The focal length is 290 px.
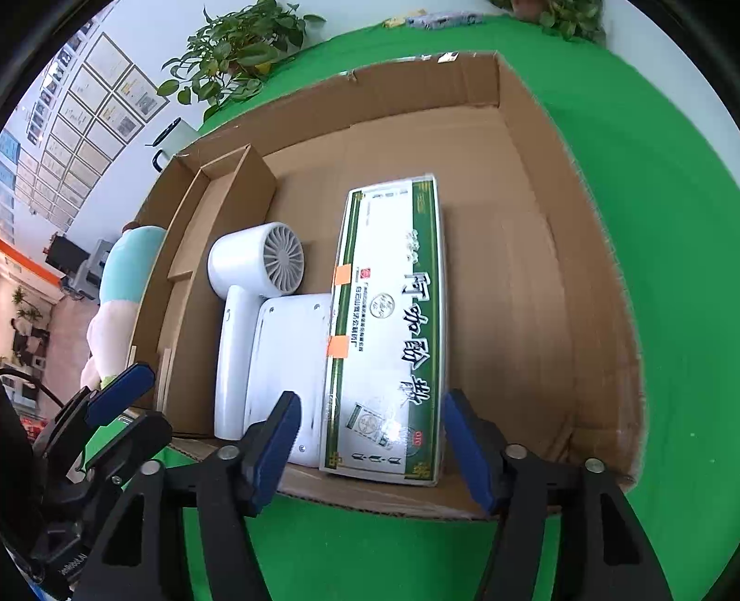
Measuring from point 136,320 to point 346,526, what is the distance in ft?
0.702

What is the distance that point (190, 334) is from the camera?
0.165 meters

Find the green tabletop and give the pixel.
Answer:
[673,230]

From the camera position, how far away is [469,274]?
0.571 ft

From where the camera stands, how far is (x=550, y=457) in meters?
0.116

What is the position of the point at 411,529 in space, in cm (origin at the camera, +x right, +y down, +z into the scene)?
(2.5, 13.5, 12.7)

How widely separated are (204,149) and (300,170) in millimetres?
148

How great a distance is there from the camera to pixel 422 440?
4.35 inches

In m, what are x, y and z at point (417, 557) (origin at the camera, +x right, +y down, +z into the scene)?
(0.029, 0.154, 0.118)

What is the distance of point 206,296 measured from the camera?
0.179 m

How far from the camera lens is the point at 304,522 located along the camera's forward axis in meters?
0.147

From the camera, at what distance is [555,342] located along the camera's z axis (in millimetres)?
140

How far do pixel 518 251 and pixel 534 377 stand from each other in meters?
0.081

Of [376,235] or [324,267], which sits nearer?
[376,235]

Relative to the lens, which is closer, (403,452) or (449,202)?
(403,452)

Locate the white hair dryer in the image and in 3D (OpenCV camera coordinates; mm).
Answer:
(240, 323), at (-82, 13, 169)

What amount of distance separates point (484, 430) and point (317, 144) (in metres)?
0.317

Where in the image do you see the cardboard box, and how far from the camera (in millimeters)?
(548, 257), 158 millimeters

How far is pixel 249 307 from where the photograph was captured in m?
0.174

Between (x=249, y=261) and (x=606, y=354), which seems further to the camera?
(x=249, y=261)

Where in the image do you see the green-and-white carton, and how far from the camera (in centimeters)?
(389,332), 13.7 centimeters
